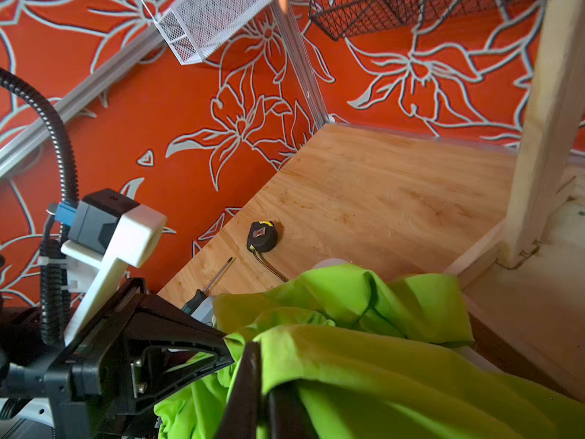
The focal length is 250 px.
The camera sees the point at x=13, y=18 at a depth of 35.2 centimeters.
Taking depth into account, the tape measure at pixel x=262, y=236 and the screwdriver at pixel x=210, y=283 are 17.0 centimeters apart.
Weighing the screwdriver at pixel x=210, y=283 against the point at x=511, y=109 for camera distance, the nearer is the point at x=511, y=109.
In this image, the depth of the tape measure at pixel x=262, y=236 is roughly 56.4 centimeters.
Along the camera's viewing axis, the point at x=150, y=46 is 47.1 centimeters out.
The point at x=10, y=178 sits 41.6 centimeters from the camera.
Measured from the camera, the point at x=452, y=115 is 54.1 centimeters away.
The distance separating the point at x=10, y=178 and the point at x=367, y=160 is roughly 76.1 centimeters.
